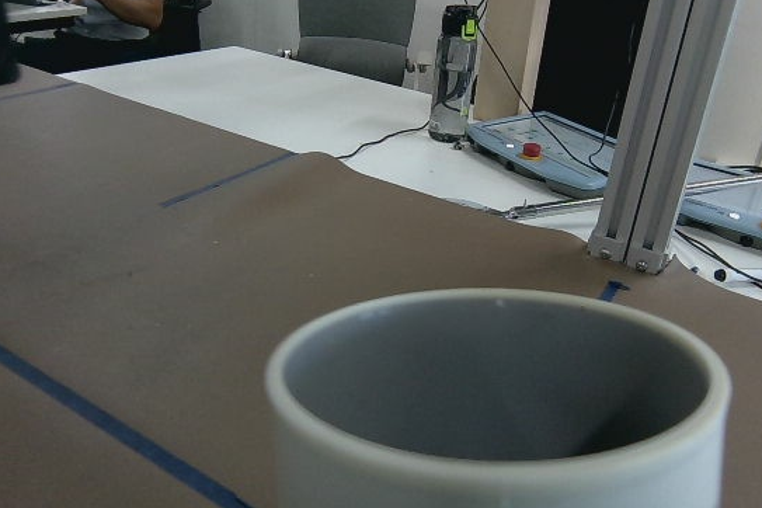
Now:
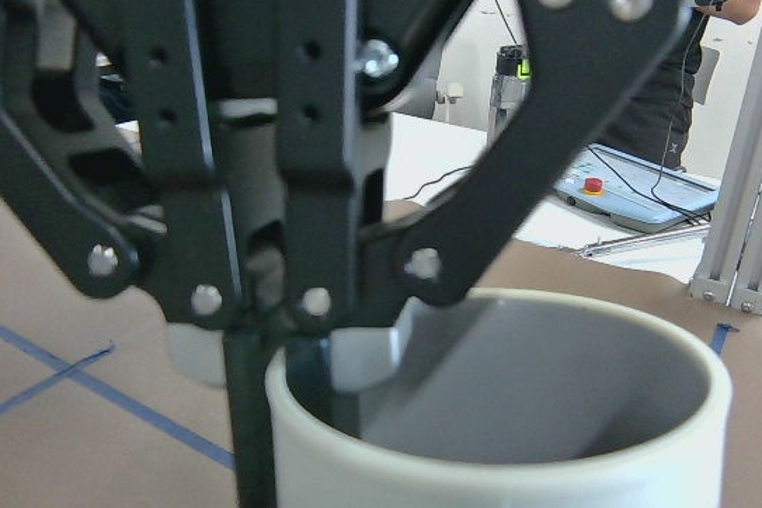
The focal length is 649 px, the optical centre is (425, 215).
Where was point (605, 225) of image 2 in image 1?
[539, 190]
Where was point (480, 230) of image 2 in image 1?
out of view
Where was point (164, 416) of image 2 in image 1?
[9, 351]
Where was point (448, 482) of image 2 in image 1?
moved
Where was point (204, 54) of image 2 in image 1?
out of view
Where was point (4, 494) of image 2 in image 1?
out of view
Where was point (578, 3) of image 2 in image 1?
out of view
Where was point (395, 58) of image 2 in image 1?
out of view
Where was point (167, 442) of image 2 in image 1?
[5, 377]
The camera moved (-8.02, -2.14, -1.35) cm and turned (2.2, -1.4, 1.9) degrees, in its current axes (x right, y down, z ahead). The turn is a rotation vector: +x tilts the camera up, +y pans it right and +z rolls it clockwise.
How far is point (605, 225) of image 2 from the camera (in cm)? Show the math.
In image 1: (539, 190)
Lens distortion: small
Corrected for the turn = (539, 190) rotated by (-2.2, 1.4, -1.9) degrees = (555, 211)
Disparity in x = 555 − 605 = -50 px
Pixels from centre = 555 − 425 = 130 px
Depth = (focal length × move right − pixels from centre × move ahead) ÷ disparity = (649 × (-8.02) − 130 × (-1.35)) ÷ (-50) = (-5204.98 − (-175.5)) ÷ (-50) = -5029.48 ÷ (-50) = 100.6 cm
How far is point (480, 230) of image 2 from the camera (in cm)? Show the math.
In image 1: out of view, so can't triangulate
Depth by eye ≈ 10.7 cm
